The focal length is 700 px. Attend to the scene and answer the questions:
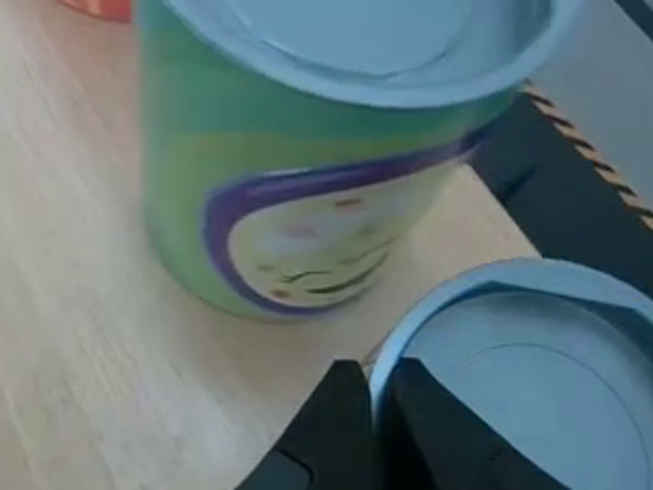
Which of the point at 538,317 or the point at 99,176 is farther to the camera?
the point at 99,176

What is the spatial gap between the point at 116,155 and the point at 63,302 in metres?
0.039

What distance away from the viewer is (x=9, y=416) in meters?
0.141

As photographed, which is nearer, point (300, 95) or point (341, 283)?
point (300, 95)

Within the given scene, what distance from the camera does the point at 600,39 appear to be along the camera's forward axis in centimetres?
155.3

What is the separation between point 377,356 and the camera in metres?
0.104

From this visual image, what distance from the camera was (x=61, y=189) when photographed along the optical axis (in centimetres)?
16.4

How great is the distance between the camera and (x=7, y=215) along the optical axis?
0.159 m

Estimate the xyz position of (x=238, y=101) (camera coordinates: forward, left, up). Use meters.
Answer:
(0.096, 0.012, 0.019)

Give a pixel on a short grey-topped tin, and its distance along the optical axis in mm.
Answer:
(568, 390), 118 mm

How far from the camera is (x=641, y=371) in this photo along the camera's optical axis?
0.122 metres

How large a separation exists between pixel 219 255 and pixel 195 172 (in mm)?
24

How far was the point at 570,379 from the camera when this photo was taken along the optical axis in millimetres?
118

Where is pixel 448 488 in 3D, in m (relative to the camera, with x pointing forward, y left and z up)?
(0.066, -0.012, -0.023)

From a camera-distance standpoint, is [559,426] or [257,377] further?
[257,377]

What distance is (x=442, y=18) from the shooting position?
0.334 feet
